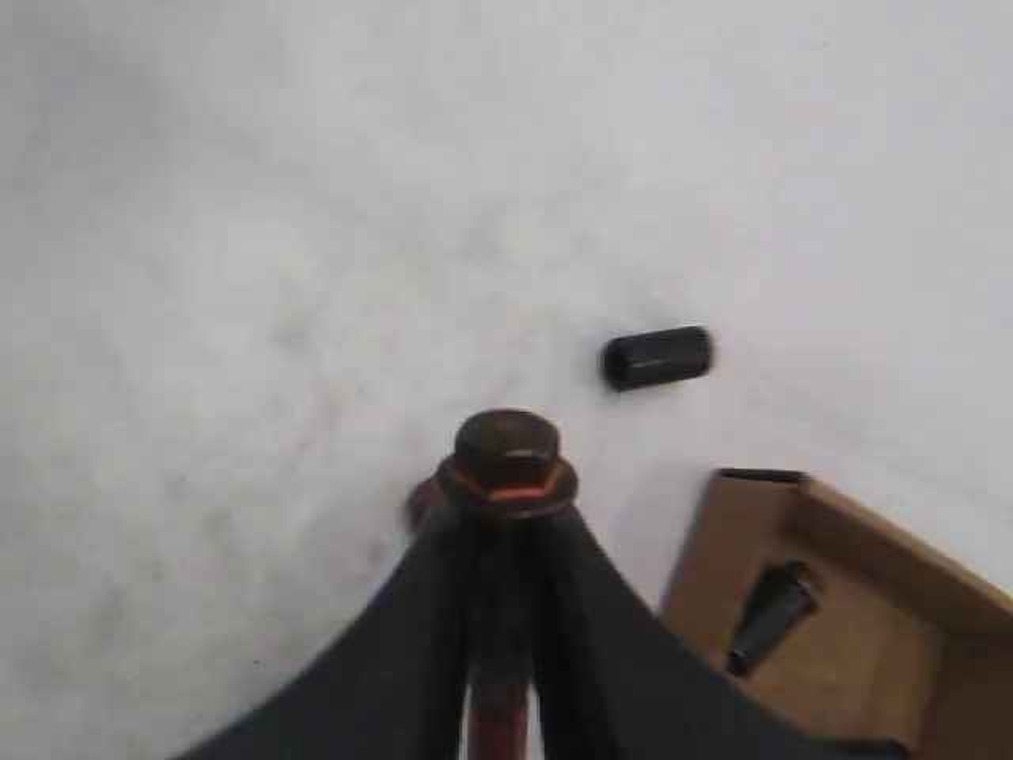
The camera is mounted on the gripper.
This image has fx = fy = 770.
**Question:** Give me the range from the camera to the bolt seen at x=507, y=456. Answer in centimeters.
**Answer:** approx. 10.0 centimeters

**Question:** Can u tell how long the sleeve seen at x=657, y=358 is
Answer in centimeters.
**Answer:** approx. 3.7 centimeters

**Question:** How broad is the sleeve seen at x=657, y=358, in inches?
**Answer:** approx. 0.7 inches

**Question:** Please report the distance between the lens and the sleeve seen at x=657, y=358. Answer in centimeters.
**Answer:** approx. 24.2 centimeters

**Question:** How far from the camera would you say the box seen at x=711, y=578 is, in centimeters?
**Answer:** approx. 24.7 centimeters

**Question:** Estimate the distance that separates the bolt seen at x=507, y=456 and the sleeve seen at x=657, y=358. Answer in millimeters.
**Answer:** approx. 150 millimeters

